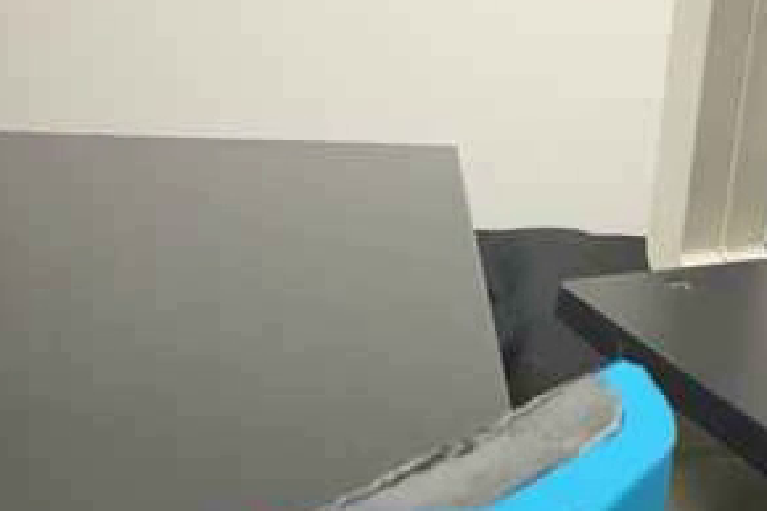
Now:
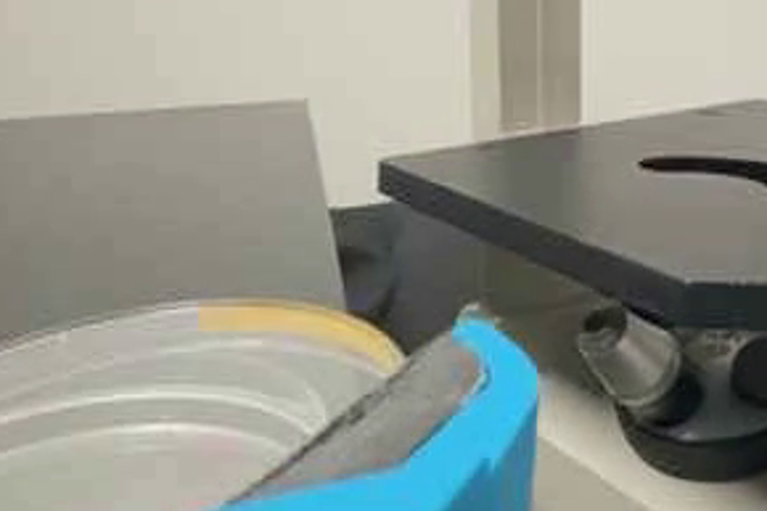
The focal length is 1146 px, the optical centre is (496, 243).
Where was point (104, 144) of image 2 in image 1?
[254, 187]
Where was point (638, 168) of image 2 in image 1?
out of view
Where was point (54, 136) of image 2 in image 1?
[204, 169]
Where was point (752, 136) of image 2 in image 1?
out of view
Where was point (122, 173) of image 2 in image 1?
[275, 232]
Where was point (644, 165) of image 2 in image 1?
out of view
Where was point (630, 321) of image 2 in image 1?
out of view
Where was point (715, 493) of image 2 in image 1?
out of view
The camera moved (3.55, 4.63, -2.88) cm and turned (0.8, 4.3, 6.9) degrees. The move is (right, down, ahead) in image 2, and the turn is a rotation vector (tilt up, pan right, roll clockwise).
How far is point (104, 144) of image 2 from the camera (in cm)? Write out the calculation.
Same point in image 1: (254, 187)
Lens distortion: small
Corrected for the turn = (254, 187) rotated by (-0.8, -4.3, -6.9) degrees = (159, 237)
Parallax in y = 237 - 144 = 93 px
Pixels from centre = 237 - 243 = -6 px
Depth = (focal length · move down - pixels from centre · move ahead) / parallax = (1146 · 4.63 - (-6) · (-2.88)) / 93 = (5305.98 - 17.28) / 93 = 5288.7 / 93 = 56.9 cm
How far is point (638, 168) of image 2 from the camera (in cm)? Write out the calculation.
Same point in image 1: out of view, so can't triangulate
Estimated depth ≈ 38.1 cm
